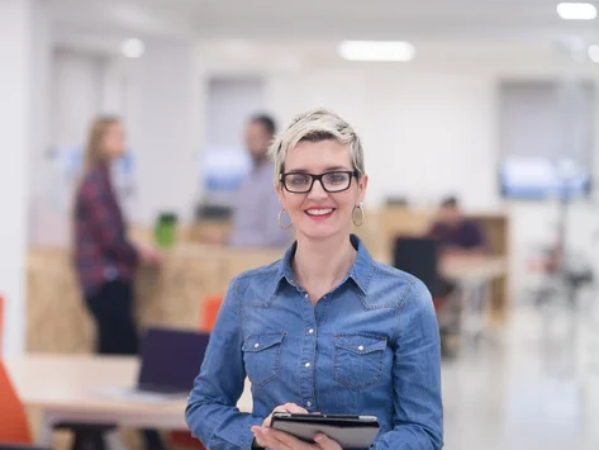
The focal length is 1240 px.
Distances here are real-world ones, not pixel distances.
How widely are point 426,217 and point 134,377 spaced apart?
34.6ft

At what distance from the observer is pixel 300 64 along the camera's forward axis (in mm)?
18179

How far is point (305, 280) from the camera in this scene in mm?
2461

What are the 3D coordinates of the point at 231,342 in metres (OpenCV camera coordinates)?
(-0.14, 0.24, 2.50)

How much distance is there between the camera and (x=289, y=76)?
1847 cm

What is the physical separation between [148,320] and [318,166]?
5.34m

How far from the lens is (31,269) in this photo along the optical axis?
24.7ft

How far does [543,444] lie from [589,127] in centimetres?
314

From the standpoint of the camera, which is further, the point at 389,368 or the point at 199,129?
the point at 199,129

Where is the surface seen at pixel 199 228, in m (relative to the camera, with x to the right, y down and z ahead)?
(-0.93, 0.04, 11.45)

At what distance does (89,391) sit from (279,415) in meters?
2.54

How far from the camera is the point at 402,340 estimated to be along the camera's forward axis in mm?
2369

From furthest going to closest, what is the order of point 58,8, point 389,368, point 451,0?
1. point 58,8
2. point 451,0
3. point 389,368

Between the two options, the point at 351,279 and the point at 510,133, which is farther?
the point at 510,133

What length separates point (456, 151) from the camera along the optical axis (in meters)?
18.3

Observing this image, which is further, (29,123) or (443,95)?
(443,95)

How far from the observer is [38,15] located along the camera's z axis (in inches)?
303

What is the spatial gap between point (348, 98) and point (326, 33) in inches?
274

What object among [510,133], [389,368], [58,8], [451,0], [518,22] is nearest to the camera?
[389,368]

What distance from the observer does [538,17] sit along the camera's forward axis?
1118cm

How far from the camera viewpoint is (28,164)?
756 centimetres

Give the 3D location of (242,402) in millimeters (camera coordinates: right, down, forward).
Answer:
(-188, 584, 4067)

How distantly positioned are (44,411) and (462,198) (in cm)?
1411
